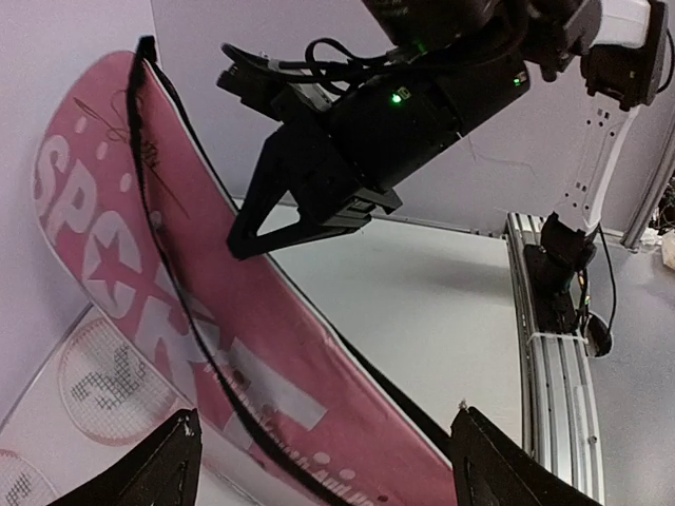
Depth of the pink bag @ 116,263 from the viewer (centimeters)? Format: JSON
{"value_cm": 25.8}

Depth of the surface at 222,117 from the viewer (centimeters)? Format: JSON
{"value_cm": 71.2}

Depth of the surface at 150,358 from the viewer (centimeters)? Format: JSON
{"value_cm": 26.5}

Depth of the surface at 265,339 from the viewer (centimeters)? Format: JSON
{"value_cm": 24.1}

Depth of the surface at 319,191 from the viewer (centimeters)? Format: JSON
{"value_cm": 16.3}

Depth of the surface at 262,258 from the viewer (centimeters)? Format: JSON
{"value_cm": 23.5}

